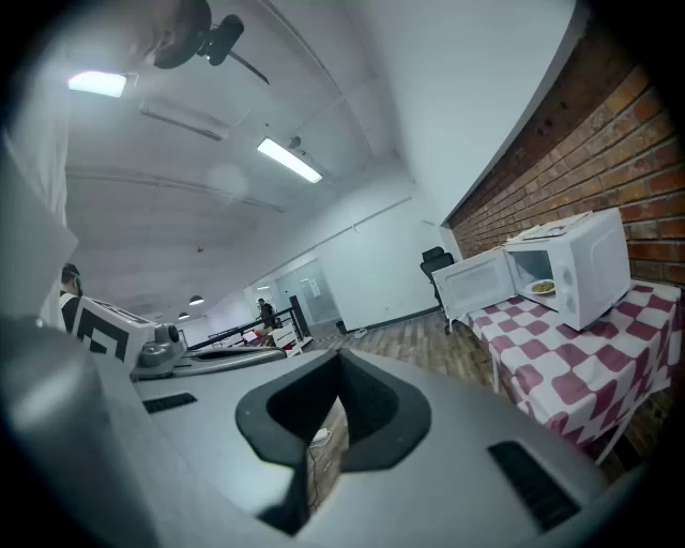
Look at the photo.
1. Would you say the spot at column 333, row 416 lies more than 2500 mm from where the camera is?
No.
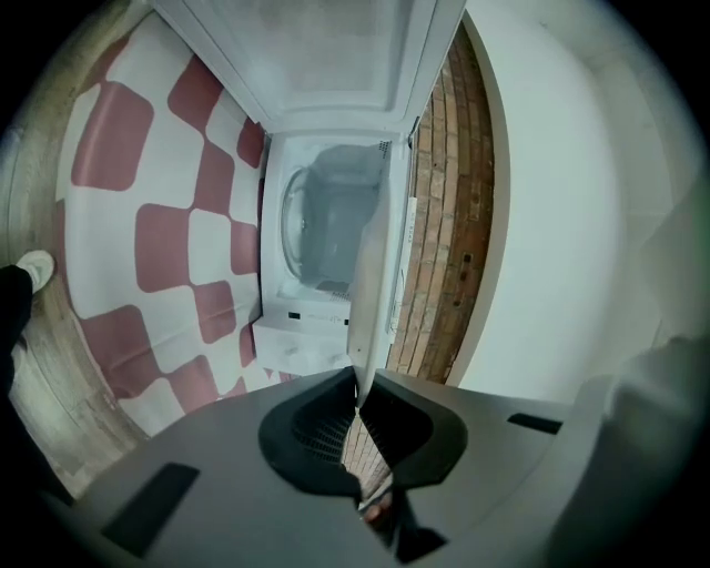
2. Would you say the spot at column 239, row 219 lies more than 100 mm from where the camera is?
Yes.
